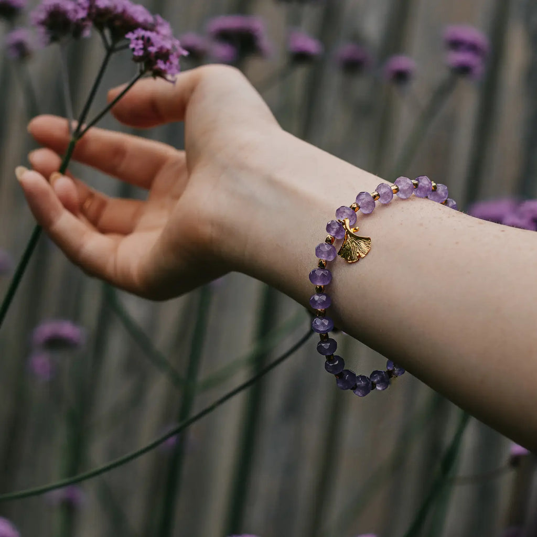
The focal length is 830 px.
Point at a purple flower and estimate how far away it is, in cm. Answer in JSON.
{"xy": [240, 34], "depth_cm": 45.9}
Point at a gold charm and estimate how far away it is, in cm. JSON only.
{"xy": [353, 244], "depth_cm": 28.6}
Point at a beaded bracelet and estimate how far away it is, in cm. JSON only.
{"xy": [353, 256], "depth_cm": 28.5}
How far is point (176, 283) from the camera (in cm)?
35.3
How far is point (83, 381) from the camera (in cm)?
55.9
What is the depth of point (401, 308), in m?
0.270
